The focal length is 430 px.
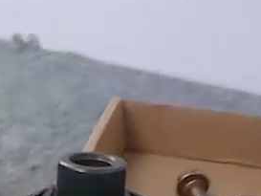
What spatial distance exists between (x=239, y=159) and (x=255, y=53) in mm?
156

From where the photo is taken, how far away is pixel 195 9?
16.80 inches

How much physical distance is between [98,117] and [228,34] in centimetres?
15.6

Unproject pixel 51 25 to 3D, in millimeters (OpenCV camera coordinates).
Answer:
(-93, -85, 502)

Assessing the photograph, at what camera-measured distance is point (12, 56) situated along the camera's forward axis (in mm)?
480

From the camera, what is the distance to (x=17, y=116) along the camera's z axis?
0.353m

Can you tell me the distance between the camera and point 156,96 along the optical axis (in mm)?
411

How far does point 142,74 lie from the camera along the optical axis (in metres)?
0.457

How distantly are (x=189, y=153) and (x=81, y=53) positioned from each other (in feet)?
0.779

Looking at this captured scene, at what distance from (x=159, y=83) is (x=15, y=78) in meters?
0.144

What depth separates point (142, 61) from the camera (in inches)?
18.51

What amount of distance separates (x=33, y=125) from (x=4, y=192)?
3.44 inches

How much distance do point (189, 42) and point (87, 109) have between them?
135 millimetres

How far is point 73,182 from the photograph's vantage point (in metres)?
0.108

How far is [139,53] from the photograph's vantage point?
0.468 meters

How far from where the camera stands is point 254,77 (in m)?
0.426

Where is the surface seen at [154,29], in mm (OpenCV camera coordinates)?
(25, -71, 451)

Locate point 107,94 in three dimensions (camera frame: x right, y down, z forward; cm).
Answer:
(-2.2, -0.3, 40.3)
